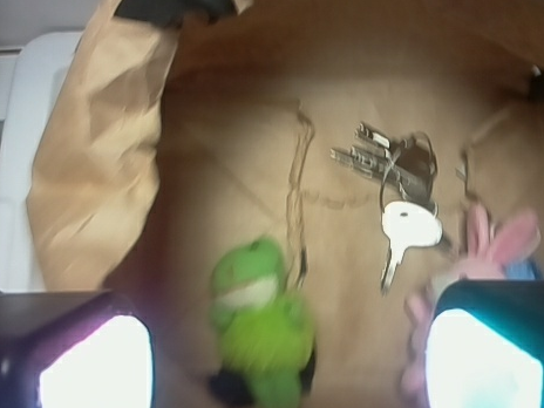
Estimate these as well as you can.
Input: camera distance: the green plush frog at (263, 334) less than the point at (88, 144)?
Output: No
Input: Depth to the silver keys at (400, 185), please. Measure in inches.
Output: 8.7
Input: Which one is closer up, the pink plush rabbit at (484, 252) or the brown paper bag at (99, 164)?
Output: brown paper bag
